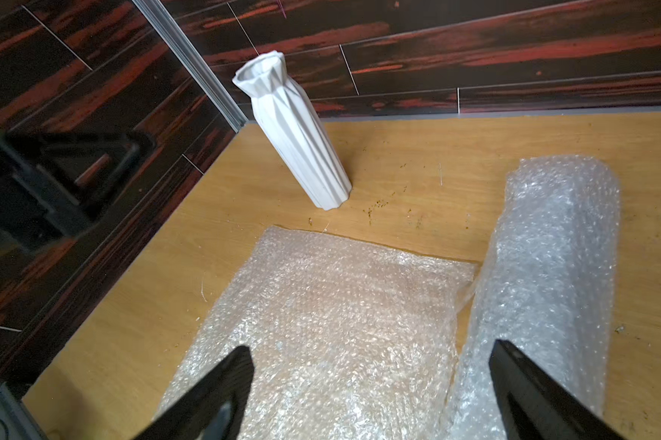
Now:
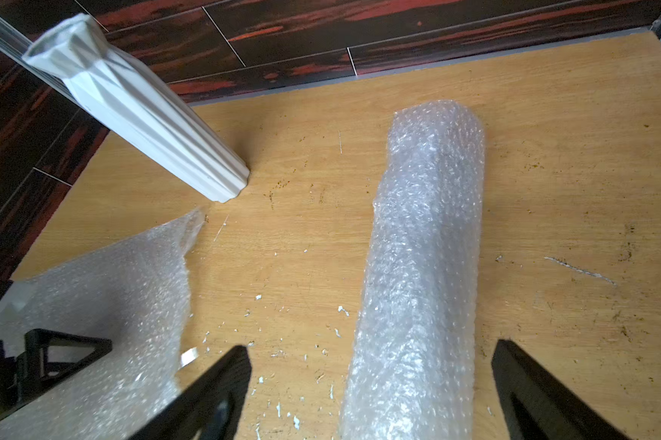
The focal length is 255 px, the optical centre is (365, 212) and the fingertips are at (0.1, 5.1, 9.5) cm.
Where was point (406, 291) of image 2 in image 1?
[534, 341]
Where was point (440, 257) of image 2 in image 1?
[575, 315]
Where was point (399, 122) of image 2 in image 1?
[527, 170]
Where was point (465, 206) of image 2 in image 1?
[603, 268]
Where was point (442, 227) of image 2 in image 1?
[579, 284]
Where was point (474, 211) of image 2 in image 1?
[610, 275]
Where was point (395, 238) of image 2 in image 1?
[522, 283]
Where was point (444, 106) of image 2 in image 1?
[582, 162]
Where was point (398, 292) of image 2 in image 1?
[523, 339]
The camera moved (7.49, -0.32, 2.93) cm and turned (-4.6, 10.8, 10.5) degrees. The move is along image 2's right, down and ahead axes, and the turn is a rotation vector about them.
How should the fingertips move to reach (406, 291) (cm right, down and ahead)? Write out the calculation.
Match in image 1: (534, 341)
Lens distortion: small
Corrected for the turn = (534, 341) rotated by (4.6, -10.8, -10.5) degrees = (484, 281)
Shift in x = 484 - 406 = 78 px
Pixels from centre = 484 - 365 = 119 px
Depth = (focal length * move right - pixels from centre * move ahead) / shift = (255 * 7.49 - 119 * 2.93) / 78 = (1909.95 - 348.67) / 78 = 1561.28 / 78 = 20.0 cm
Right of the camera: about 3.2 cm
Down from the camera: about 5.8 cm
Offset = (right, down, depth) - fingertips = (3.2, 5.8, 20.0) - (0.1, 5.1, 9.5) = (3.1, 0.7, 10.5) cm
Is that point where the fingertips would close? no
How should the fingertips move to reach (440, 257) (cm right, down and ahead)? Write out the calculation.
Match in image 1: (575, 315)
Lens distortion: small
Corrected for the turn = (575, 315) rotated by (4.6, -10.8, -10.5) degrees = (512, 251)
Shift in x = 512 - 440 = 72 px
Pixels from centre = 512 - 365 = 147 px
Depth = (focal length * move right - pixels from centre * move ahead) / shift = (255 * 7.49 - 147 * 2.93) / 72 = (1909.95 - 430.71) / 72 = 1479.24 / 72 = 20.5 cm
Right of the camera: about 6.1 cm
Down from the camera: about 3.4 cm
Offset = (right, down, depth) - fingertips = (6.1, 3.4, 20.5) - (0.1, 5.1, 9.5) = (6.0, -1.7, 11.0) cm
Is that point where the fingertips would close? no
